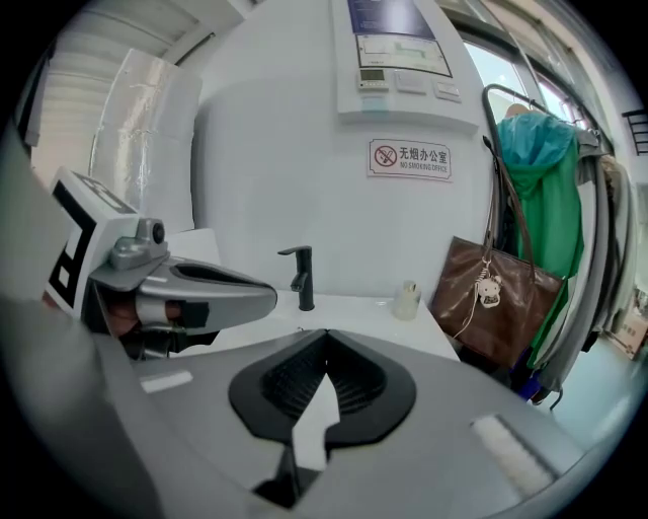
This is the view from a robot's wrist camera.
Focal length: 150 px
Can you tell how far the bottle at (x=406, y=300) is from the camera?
Depth: 34.0 cm.
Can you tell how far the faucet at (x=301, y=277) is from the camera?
Depth: 33.6 cm.
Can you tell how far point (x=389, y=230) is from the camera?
Depth: 41.0 cm.
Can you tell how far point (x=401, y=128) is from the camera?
Depth: 33.0 cm.
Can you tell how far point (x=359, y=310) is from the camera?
Depth: 39.6 cm.
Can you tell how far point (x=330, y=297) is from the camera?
Depth: 45.7 cm.
